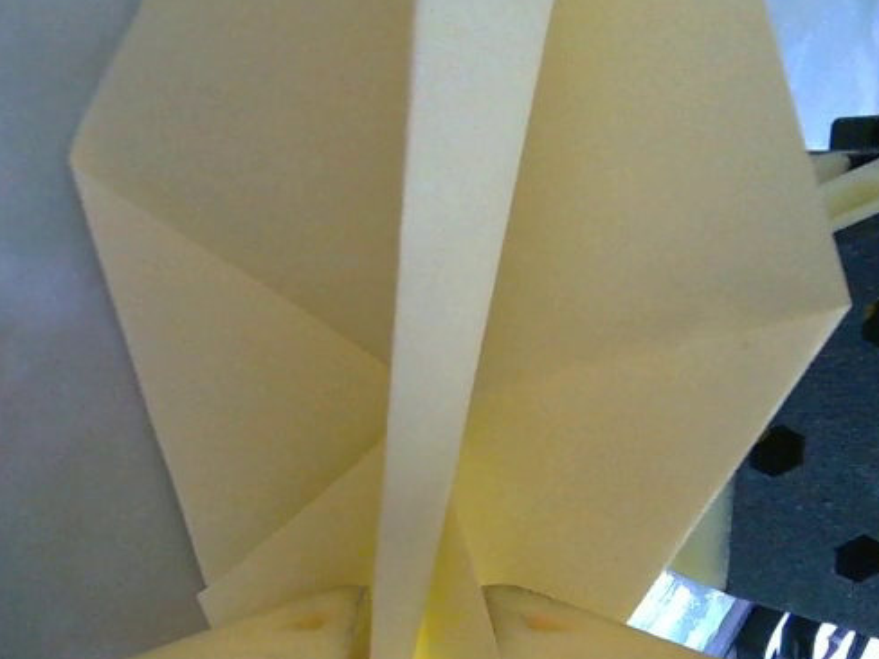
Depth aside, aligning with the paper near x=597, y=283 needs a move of 1.7 centimetres right and 4.4 centimetres up.
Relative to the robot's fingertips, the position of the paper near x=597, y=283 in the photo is higher.
